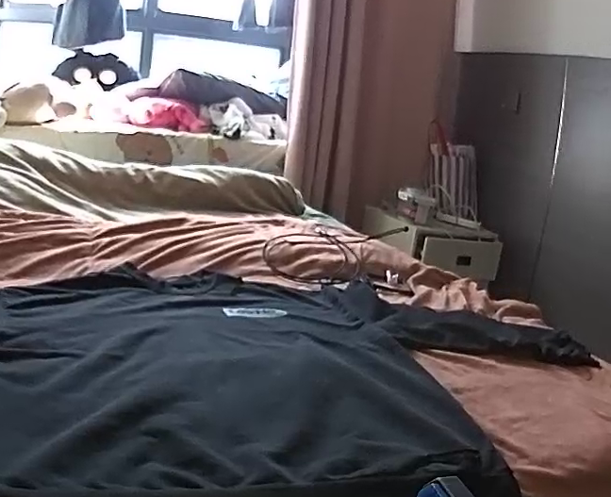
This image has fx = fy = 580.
Which is closer: the spot at (199, 268), the spot at (250, 488)? Tell me briefly. -> The spot at (250, 488) is nearer.
Measure the straight-line distance from the spot at (364, 54) to the rumpled beige duvet at (23, 170). (Unit: m) Tell me briefly. -> 1.35 m or so.
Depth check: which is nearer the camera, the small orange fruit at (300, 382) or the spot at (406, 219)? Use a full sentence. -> This image doesn't seem to have a small orange fruit in it.
Give me the depth of the black long-sleeved shirt at (202, 401). (Unit: m) Tell me briefly. -> 0.58 m, roughly.
Compute the norm of the vector from the spot at (326, 288) to the spot at (588, 6). (Unit: m) Tell me briefly. -> Best guess: 1.60 m.
